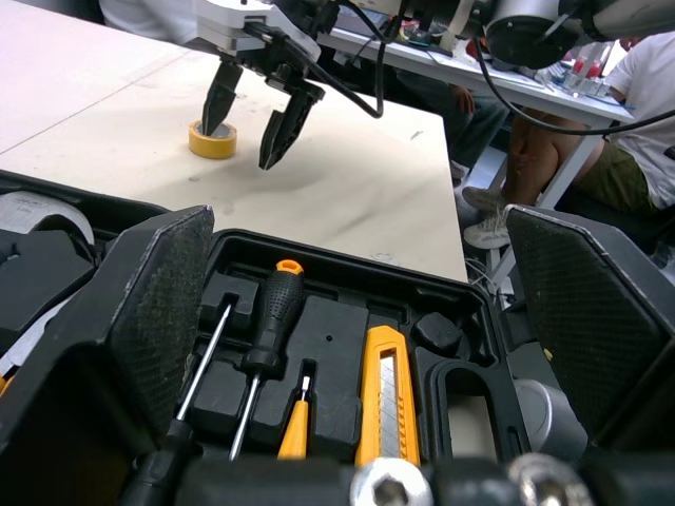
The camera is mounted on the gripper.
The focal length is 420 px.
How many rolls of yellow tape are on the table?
There is one roll of yellow tape on the table.
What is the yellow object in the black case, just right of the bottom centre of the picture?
A utility knife
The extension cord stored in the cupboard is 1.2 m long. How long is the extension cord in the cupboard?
1.2 m
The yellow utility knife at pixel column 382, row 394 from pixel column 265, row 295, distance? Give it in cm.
8.5 cm
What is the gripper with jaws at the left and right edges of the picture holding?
Nothing, its jaws are open
